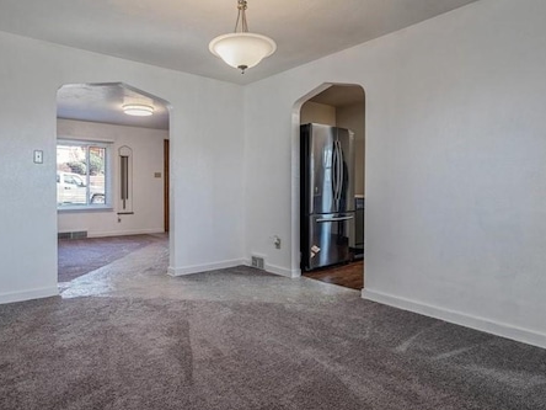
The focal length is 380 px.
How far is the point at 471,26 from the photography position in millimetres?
2976

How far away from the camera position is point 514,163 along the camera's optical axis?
2.82 m

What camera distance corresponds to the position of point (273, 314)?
3.19 metres

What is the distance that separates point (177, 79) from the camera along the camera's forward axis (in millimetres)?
4413

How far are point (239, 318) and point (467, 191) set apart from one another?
2048 millimetres

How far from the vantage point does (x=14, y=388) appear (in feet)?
6.25

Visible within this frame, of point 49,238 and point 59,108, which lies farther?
point 59,108

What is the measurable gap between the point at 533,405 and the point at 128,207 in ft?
25.6

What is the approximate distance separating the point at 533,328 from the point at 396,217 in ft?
4.07

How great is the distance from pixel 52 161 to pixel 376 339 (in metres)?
3.26

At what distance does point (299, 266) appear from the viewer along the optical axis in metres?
4.60

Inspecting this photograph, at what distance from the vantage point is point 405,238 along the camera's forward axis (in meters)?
3.48

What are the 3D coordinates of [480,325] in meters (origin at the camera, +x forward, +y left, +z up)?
(3.00, -1.53, -0.90)

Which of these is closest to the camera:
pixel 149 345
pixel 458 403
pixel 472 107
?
pixel 458 403

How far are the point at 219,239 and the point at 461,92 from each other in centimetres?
311

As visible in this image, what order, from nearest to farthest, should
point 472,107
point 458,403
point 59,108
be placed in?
point 458,403, point 472,107, point 59,108

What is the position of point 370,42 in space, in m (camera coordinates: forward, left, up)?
(3.63, -0.91, 1.54)

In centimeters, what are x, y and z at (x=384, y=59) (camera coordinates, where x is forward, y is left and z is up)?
(355, -101, 134)

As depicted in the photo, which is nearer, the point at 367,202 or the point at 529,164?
the point at 529,164

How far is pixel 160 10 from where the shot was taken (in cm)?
284

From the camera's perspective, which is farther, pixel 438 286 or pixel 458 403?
pixel 438 286

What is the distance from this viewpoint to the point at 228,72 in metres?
4.44

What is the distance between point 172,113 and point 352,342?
126 inches
